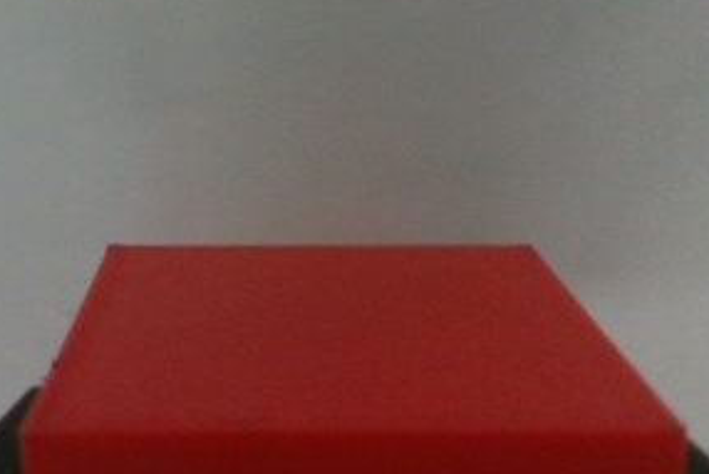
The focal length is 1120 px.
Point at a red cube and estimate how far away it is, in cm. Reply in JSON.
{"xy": [353, 447], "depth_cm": 8.6}
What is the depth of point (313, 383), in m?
0.095
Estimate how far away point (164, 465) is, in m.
0.086
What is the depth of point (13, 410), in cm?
11.1
